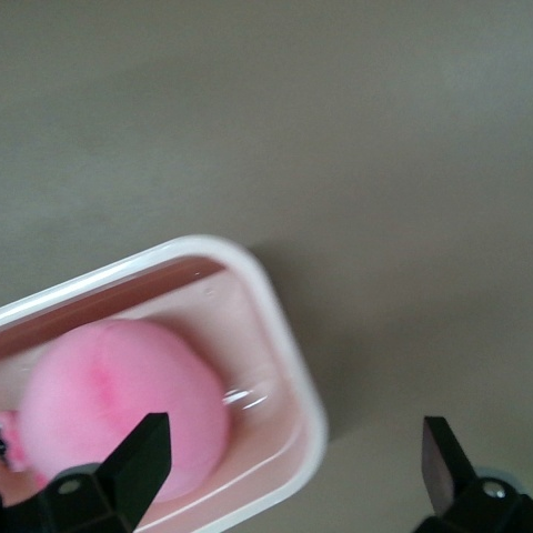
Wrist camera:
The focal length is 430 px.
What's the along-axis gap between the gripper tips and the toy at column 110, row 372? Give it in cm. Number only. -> 18.3
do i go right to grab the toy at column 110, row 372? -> no
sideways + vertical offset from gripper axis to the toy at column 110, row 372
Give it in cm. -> left by 16.7; down by 4.7
